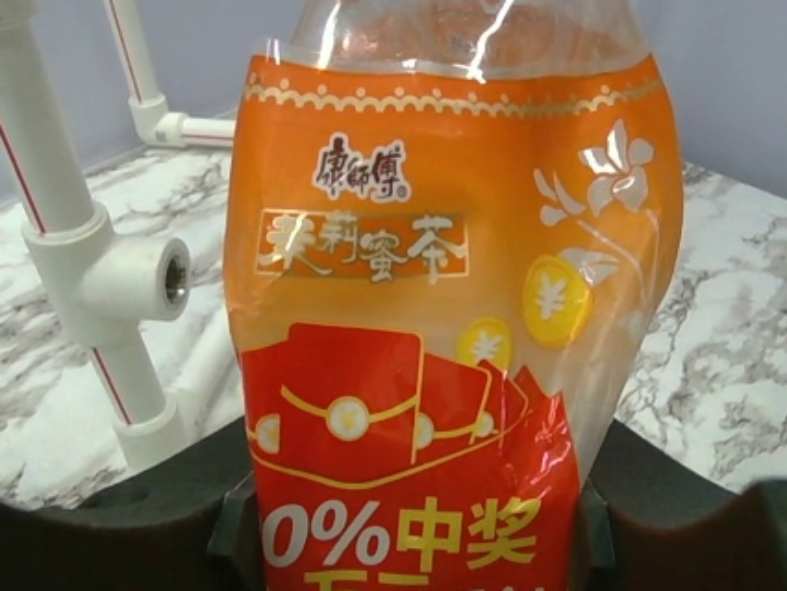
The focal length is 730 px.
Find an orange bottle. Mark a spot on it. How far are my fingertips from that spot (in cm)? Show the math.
Where the fingertips would meet: pixel (440, 362), depth ≈ 14.9 cm
Orange bottle: pixel (447, 282), depth ≈ 7.4 cm
Forward = object depth - fingertip depth = 7.4 - 14.9 = -7.5 cm
Right of the fingertips ≈ 0.4 cm
Down from the fingertips ≈ -1.8 cm
Distance = sqrt(forward^2 + right^2 + down^2) = sqrt((-7.5)^2 + 0.4^2 + (-1.8)^2) = 7.7 cm
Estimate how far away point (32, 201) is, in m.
0.286
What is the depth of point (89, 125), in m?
0.666
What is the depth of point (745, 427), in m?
0.456
